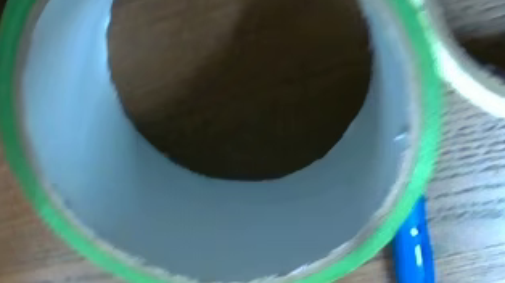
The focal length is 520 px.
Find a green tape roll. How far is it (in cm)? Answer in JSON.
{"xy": [214, 241], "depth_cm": 13.3}
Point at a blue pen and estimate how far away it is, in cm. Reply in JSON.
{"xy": [412, 245], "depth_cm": 16.0}
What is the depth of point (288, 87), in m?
0.15
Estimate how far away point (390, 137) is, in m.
0.11
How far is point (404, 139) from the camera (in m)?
0.10
